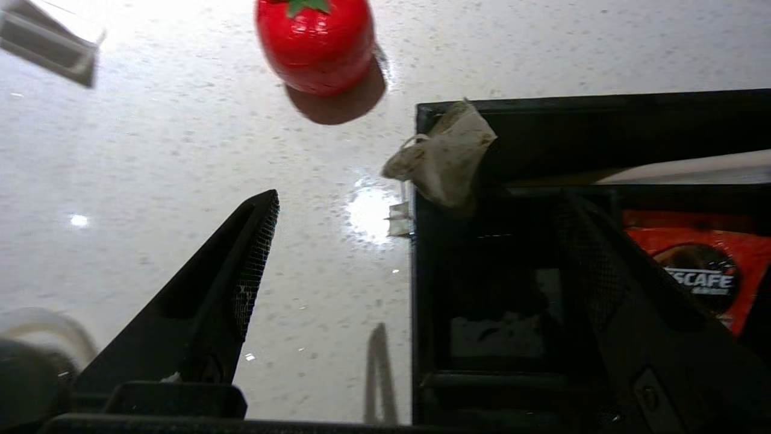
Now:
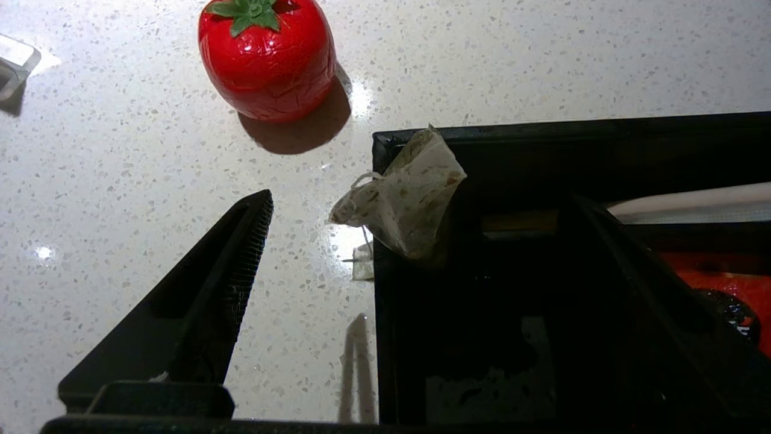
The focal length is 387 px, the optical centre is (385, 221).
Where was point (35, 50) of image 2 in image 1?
[103, 29]
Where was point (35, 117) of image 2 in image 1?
[106, 89]
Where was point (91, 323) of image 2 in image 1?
[163, 267]
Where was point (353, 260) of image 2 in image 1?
[389, 218]
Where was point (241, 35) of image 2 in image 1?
[296, 17]
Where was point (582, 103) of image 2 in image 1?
[601, 80]
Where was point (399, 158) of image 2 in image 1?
[439, 125]
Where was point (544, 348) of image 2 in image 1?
[555, 296]
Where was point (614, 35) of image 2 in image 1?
[635, 15]
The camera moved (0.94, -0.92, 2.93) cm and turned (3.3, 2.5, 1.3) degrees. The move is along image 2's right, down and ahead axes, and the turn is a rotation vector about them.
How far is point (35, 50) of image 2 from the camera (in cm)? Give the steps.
Same point in image 1: (103, 29)
Lens distortion: small
Corrected for the turn = (103, 29) rotated by (-3.3, -2.5, -1.3) degrees = (80, 57)
Shift in x = 80 − 35 = 45 px
Pixels from centre = 80 − 385 = -305 px
Depth = (focal length × move right − pixels from centre × move ahead) ÷ shift = (387 × 0.94 − (-305) × 2.93) ÷ 45 = (363.78 − (-893.65)) ÷ 45 = 1257.43 ÷ 45 = 27.9 cm
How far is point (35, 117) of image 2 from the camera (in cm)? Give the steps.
Same point in image 1: (106, 89)
Lens distortion: small
Corrected for the turn = (106, 89) rotated by (-3.3, -2.5, -1.3) degrees = (82, 116)
Shift in x = 82 − 35 = 47 px
Pixels from centre = 82 − 385 = -303 px
Depth = (focal length × move right − pixels from centre × move ahead) ÷ shift = (387 × 0.94 − (-303) × 2.93) ÷ 47 = (363.78 − (-887.79)) ÷ 47 = 1251.57 ÷ 47 = 26.6 cm
